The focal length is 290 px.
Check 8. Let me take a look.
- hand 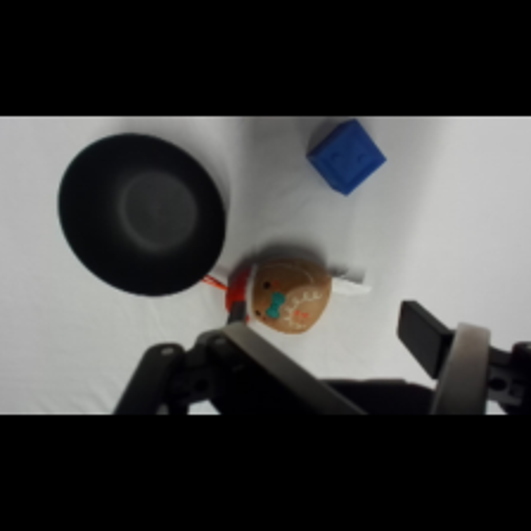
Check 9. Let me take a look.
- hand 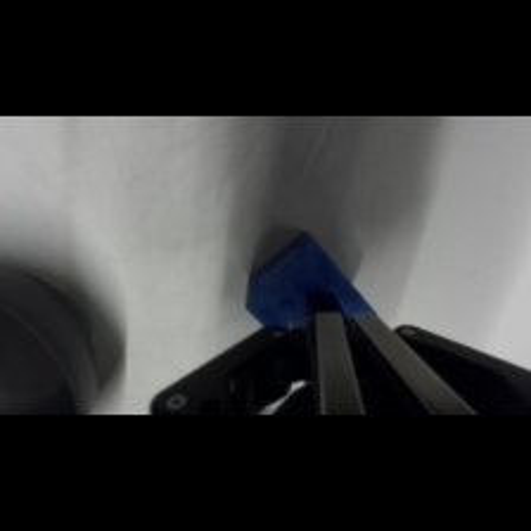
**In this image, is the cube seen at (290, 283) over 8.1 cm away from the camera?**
Yes.

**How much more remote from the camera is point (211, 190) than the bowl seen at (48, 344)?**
4.0 cm.

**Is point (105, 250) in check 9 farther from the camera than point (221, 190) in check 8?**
No.

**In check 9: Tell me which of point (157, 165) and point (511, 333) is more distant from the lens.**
Point (511, 333).

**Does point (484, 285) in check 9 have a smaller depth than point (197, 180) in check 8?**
Yes.

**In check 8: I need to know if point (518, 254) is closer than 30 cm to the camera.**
No.

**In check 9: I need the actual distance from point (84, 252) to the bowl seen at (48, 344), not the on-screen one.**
7.4 cm.

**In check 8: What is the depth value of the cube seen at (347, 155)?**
30.0 cm.

